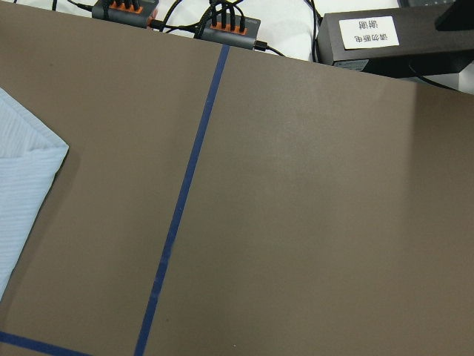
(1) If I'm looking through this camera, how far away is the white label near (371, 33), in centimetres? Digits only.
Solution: 49.8
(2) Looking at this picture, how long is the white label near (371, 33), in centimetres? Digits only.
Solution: 8.0
